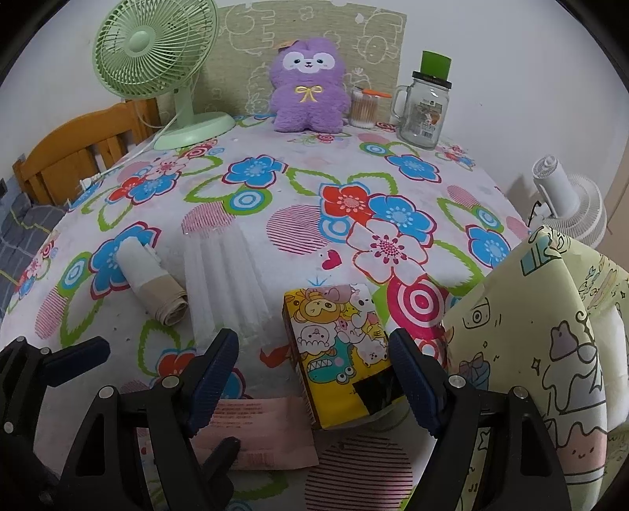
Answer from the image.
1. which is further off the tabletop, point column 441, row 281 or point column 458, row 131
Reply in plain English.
Point column 458, row 131 is higher.
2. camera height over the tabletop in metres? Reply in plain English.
It's 0.135 metres up.
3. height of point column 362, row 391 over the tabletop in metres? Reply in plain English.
It's 0.025 metres up.
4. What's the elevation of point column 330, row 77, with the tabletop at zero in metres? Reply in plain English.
It's 0.100 metres up.
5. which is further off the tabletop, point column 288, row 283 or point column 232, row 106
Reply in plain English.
It's point column 232, row 106.
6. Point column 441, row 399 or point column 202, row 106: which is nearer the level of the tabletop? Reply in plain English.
It's point column 202, row 106.
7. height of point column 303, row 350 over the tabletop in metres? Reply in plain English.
It's 0.027 metres up.
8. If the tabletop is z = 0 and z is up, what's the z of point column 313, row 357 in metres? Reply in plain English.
It's 0.026 metres up.
